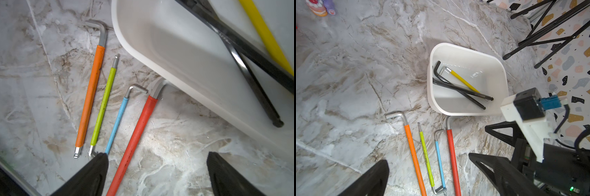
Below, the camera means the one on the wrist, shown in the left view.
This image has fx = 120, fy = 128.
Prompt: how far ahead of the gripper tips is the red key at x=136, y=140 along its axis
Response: 5.4 cm or so.

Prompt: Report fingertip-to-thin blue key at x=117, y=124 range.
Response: Distance is 10.3 cm.

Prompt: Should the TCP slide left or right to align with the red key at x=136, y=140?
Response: Left for the red key at x=136, y=140.

